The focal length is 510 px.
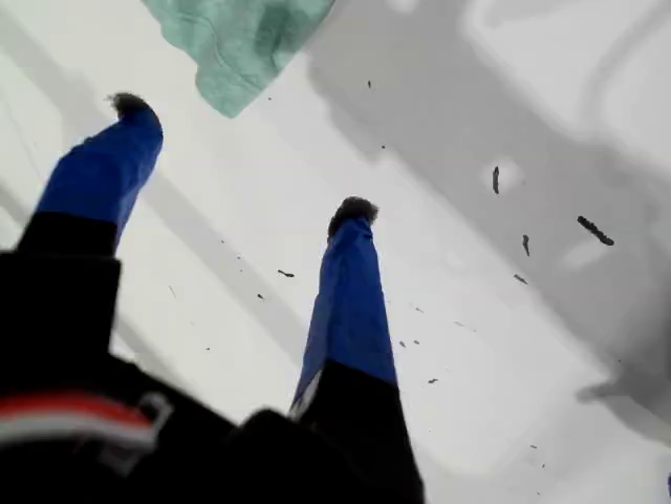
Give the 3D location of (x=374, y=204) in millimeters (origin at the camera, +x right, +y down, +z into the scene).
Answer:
(19, -22, 231)

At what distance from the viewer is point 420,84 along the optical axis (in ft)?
0.641

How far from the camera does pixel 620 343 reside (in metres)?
0.209

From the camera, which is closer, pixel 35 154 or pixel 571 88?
pixel 571 88

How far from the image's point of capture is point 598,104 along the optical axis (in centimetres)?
17.1

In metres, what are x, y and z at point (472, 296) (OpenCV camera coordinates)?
(0.063, 0.020, 0.232)

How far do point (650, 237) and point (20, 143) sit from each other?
1.194 feet

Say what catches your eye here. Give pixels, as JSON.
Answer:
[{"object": "tshirt", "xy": [236, 41]}]

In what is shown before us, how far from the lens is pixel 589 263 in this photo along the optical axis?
0.652ft

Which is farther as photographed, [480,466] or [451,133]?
[480,466]

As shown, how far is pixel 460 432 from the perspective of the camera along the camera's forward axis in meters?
0.278

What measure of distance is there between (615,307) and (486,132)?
8.5cm

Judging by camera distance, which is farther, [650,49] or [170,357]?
[170,357]

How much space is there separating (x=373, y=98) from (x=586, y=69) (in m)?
0.076

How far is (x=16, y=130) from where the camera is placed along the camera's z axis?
13.36 inches

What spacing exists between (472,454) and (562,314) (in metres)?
0.109

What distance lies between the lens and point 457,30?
0.593 feet

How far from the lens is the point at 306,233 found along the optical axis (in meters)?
0.260
